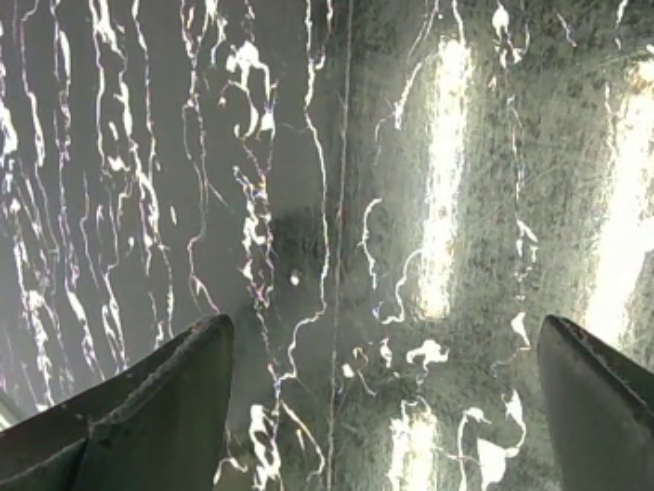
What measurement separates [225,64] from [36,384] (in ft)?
1.45

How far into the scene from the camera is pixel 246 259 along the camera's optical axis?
1.219 feet

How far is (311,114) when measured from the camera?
0.31 m

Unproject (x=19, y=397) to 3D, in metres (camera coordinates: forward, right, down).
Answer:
(0.718, -0.290, 0.144)

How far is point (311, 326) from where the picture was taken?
34.6 centimetres

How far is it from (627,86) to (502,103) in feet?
0.14

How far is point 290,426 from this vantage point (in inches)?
15.02

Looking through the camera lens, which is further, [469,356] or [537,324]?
[469,356]

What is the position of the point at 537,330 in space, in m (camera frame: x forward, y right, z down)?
(0.249, 0.074, 0.030)

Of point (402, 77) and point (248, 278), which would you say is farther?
point (248, 278)

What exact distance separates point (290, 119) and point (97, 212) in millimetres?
214

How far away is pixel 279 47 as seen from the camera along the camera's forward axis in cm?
31.0

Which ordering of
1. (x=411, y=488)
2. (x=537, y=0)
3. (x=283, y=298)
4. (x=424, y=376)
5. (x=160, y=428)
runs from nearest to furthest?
1. (x=160, y=428)
2. (x=537, y=0)
3. (x=424, y=376)
4. (x=411, y=488)
5. (x=283, y=298)

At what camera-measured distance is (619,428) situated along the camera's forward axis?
9.6 centimetres

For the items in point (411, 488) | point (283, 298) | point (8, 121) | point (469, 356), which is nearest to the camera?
point (469, 356)

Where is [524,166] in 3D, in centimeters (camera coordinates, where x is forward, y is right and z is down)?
(23.5, 6.6, -2.6)

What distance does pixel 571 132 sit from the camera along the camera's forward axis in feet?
0.72

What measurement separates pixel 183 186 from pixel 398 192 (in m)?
0.16

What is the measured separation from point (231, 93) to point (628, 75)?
0.640 ft

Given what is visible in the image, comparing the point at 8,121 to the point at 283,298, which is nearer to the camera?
the point at 283,298

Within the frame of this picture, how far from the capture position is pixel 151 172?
0.42m

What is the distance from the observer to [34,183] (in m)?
0.55

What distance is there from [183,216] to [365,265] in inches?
5.47
